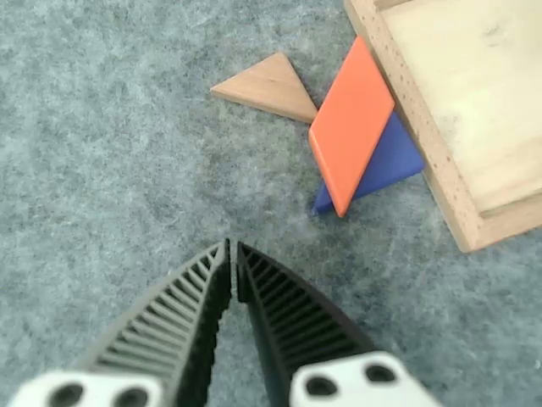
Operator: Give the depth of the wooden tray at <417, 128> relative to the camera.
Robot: 13.8 cm
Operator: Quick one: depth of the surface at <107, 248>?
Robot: 13.6 cm
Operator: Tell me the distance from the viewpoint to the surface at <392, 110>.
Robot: 12.9 cm
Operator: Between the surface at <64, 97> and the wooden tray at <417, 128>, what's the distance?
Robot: 13.2 cm
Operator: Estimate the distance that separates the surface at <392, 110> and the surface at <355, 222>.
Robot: 4.1 cm
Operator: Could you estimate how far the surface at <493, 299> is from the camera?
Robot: 13.8 cm
